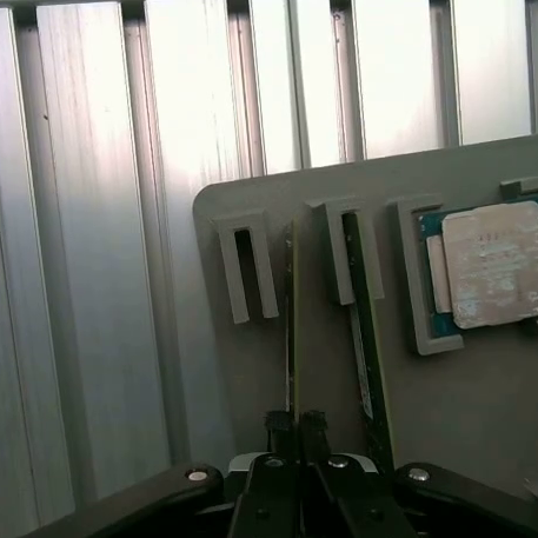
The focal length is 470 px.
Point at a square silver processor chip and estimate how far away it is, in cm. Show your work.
Pixel: (498, 252)
Opposite edges: (485, 206), (503, 322)
Apparent size = sqrt((503 - 485)^2 + (322 - 206)^2) = 117 px
Real size ≈ 4.3 cm
Distance = focal length * real size / apparent size = 470 * 4.3 / 117 = 17.3 cm
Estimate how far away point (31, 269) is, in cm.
17.8
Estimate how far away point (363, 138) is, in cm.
18.3
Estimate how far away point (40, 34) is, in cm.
17.3
